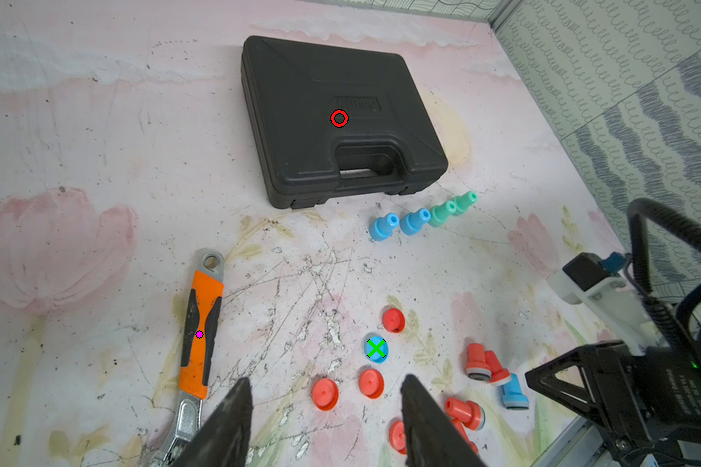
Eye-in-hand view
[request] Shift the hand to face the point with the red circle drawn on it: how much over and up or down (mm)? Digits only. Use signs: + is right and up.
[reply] [14, 60]
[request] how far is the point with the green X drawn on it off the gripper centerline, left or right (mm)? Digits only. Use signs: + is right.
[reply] 55
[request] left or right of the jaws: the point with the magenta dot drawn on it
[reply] left
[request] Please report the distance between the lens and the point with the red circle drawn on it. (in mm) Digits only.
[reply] 313
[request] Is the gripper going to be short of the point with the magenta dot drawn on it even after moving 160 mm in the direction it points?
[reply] Nope.
